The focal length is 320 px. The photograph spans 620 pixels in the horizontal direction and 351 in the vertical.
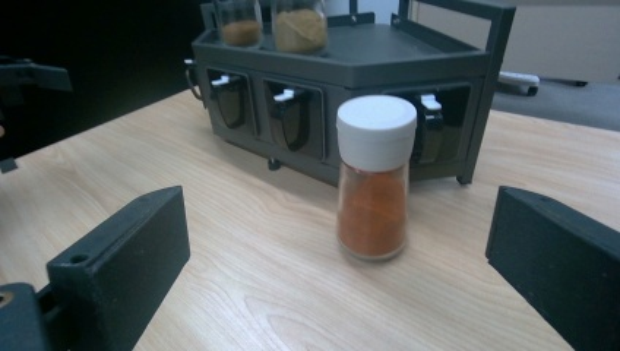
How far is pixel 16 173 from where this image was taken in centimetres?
49.5

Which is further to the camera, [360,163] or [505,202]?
[360,163]

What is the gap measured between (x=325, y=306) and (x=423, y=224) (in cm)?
13.6

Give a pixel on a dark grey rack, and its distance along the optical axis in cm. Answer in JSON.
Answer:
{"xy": [410, 62], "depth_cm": 28.3}

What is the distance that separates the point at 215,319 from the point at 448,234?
229mm

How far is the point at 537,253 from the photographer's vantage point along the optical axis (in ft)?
0.27

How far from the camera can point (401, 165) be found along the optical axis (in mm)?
239

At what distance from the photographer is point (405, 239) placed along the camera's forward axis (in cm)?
29.2

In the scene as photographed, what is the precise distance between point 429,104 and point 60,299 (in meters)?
0.29

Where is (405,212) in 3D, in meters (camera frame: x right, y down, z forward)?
(0.084, 0.031, 0.275)

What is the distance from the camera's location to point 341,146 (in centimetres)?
24.5

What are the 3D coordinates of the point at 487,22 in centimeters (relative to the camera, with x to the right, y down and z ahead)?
(78.7, -68.0, 138.6)

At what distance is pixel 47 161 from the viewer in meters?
0.52

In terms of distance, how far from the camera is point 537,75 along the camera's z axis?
136.8cm

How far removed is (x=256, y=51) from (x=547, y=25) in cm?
142.6

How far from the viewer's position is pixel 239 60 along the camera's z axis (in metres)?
0.38

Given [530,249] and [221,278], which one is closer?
[530,249]

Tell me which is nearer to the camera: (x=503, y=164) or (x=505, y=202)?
(x=505, y=202)
